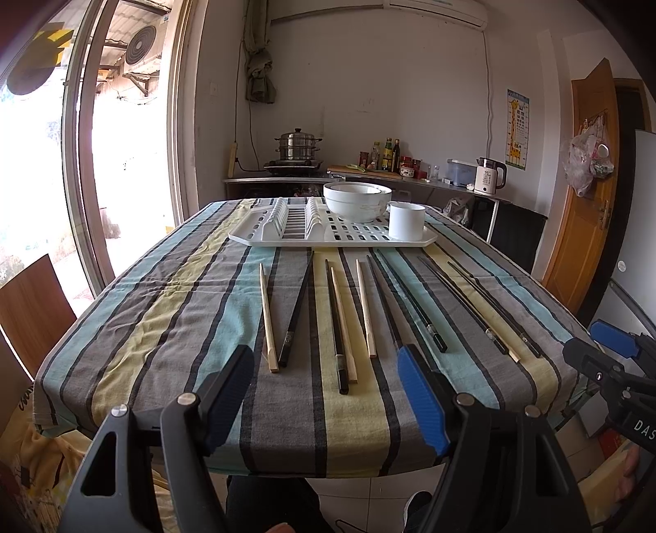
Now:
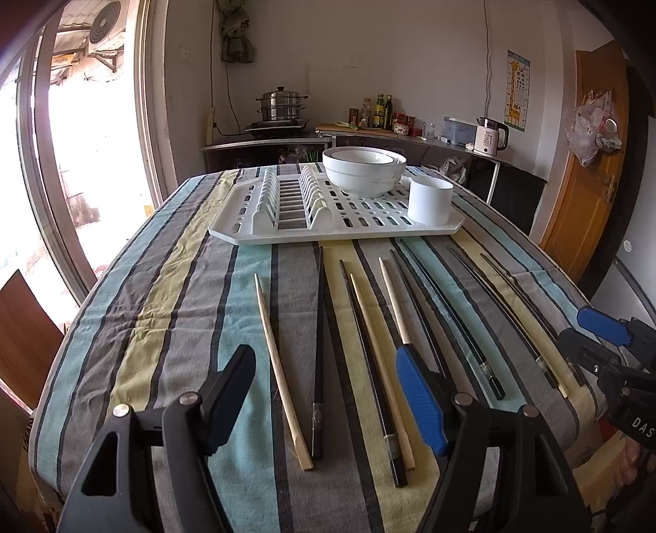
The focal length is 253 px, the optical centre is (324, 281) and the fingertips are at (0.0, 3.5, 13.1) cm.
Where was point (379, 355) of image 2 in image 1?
[341, 313]
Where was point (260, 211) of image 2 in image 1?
[270, 225]
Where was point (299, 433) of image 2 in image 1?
[272, 347]
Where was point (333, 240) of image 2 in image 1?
[323, 247]
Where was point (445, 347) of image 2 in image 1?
[397, 313]
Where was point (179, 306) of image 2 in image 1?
[201, 279]
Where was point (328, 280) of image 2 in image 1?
[314, 270]
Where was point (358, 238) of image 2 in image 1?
[343, 246]
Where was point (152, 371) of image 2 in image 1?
[174, 313]
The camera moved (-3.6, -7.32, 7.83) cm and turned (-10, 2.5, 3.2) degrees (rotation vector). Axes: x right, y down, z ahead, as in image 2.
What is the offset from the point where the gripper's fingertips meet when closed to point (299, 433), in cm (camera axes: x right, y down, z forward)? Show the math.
In image 1: (272, 347)
Lens distortion: too large to triangulate
Depth by eye: about 14.0 cm
Right of the camera: about -1.6 cm
Down from the camera: about 9.7 cm
From the fingertips = (right, down, depth) - fingertips = (-1.6, 9.7, 14.0) - (0.0, 3.5, 13.1) = (-1.6, 6.2, 0.9) cm
Between the fingers? no
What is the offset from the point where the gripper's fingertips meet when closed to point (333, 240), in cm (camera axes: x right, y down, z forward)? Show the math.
In image 1: (323, 247)
Lens distortion: small
With the camera's turn undone = (323, 247) rotated by (10, -2.5, -3.2) degrees = (308, 201)
Shift in y = 201 - 240 = -39 px
Pixels from centre = 201 - 281 = -80 px
Depth = (focal length * move down - pixels from centre * move ahead) / shift = (253 * (-7.32) - (-80) * 7.83) / (-39) = (-1851.96 - (-626.4)) / (-39) = -1225.56 / (-39) = 31.4 cm
Right of the camera: about 1.2 cm
Down from the camera: about -5.2 cm
From the fingertips = (right, down, depth) - fingertips = (1.2, -5.2, 31.4) - (0.0, 3.5, 13.1) = (1.2, -8.7, 18.3) cm
Between the fingers? no
